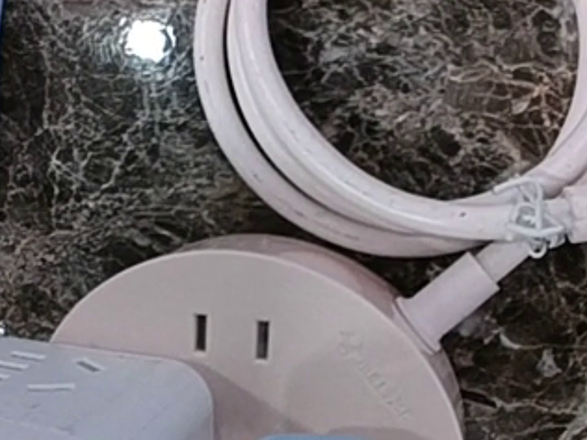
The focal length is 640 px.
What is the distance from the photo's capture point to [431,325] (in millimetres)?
126

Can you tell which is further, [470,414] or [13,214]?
[13,214]

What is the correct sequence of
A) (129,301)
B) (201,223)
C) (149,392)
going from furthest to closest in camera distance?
1. (201,223)
2. (129,301)
3. (149,392)

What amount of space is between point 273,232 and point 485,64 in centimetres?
6.2

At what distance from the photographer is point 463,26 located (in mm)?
137

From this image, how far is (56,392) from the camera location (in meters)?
0.098

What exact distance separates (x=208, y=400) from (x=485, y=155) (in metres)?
0.080

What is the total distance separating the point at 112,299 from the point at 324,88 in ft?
0.218

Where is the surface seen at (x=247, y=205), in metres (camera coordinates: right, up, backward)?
(-0.011, 0.004, -0.150)

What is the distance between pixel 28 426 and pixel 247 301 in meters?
0.050

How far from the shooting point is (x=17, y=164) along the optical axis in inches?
6.38

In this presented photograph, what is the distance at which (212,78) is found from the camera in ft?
0.466

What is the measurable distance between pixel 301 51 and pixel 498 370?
0.087 meters

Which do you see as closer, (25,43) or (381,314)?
(381,314)

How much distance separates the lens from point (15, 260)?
164 mm

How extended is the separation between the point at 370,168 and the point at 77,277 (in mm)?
80

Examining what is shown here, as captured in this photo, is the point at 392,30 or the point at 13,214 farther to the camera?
the point at 13,214

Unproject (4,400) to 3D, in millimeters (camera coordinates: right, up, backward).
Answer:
(-47, -28, -92)

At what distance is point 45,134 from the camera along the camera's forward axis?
0.524 ft

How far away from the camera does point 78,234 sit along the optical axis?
16.0 cm

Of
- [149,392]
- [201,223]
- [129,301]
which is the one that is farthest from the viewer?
[201,223]

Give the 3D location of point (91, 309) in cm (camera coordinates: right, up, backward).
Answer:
(-4.2, -1.8, -12.8)

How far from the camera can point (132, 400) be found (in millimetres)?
100
